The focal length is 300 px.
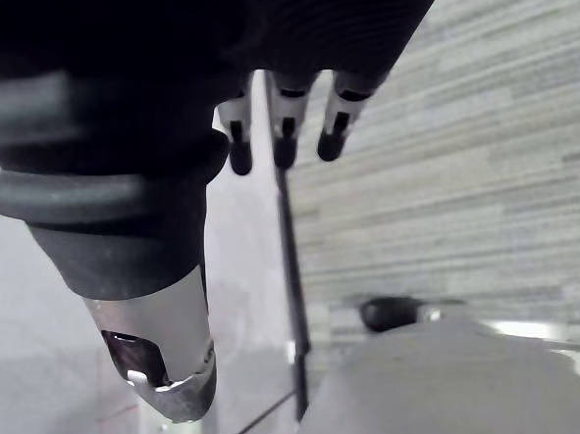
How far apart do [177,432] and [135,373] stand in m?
0.318

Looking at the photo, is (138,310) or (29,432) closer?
(138,310)

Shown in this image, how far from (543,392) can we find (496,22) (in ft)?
1.946

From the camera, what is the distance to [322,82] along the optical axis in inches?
25.10

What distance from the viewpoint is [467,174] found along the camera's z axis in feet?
1.585

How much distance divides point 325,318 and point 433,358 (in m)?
0.352

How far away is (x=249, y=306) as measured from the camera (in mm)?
471

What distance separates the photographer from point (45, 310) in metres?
0.236

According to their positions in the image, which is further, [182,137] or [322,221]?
[322,221]

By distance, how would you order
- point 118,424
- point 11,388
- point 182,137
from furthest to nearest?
point 118,424 → point 11,388 → point 182,137

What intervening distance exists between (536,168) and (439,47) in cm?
27.5

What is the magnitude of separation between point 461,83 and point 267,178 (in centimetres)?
38.3

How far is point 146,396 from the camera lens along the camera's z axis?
0.288 ft

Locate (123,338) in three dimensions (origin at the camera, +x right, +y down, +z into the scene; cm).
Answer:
(-4.0, 2.9, 7.0)

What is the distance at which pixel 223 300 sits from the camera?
1.370 ft

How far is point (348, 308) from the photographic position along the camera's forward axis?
528 millimetres

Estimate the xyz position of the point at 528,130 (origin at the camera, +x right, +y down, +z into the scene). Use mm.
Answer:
(369, -134, 459)

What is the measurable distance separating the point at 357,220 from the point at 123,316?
20.15 inches

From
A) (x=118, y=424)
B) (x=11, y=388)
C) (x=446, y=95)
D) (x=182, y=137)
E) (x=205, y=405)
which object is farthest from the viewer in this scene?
(x=446, y=95)

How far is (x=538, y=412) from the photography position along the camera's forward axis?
0.150 metres

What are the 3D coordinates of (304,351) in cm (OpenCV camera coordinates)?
(2.8, 25.2, 54.7)

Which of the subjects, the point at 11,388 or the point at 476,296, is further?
the point at 476,296

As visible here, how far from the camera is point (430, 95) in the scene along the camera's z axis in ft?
1.754
